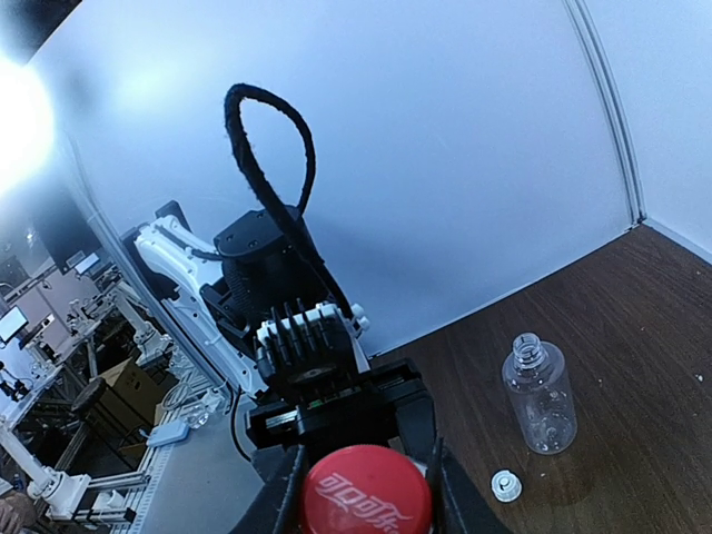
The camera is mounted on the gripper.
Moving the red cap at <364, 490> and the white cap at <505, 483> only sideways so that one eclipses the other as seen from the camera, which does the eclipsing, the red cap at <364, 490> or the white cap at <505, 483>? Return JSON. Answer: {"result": "the red cap"}
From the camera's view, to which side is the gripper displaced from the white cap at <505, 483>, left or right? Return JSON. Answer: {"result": "left"}
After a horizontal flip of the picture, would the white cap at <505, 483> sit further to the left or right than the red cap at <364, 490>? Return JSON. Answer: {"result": "left"}
